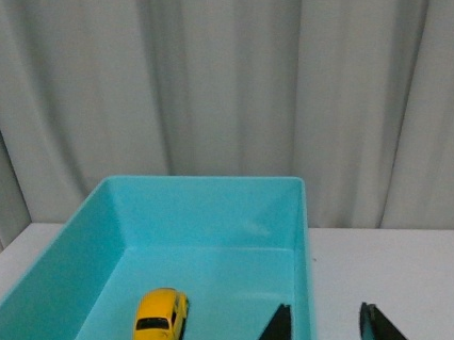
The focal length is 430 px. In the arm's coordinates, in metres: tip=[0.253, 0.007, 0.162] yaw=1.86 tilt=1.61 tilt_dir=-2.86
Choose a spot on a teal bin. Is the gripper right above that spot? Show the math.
Teal bin: pixel (308, 308)
Where the gripper would land: below the picture
Gap right in the picture ≈ 0.016 m
Gap up in the picture ≈ 0.174 m
Picture right, in the arm's axes = (cos(yaw), sin(yaw)) = (cos(1.86), sin(1.86)) = (-0.285, 0.958)
Picture up, in the arm's axes = (-sin(yaw), cos(yaw)) = (-0.958, -0.285)
Move = gap right × picture right + gap up × picture up = 0.016 × (-0.285, 0.958) + 0.174 × (-0.958, -0.285) = (-0.171, -0.034) m
Goal = tip + move = (0.253, 0.007) + (-0.171, -0.034) = (0.082, -0.027) m
Distance to move = √((-0.171)² + (-0.034)²) = 0.174 m
Lined up (within 0.02 m)? 0.174 ≥ 0.02, so no
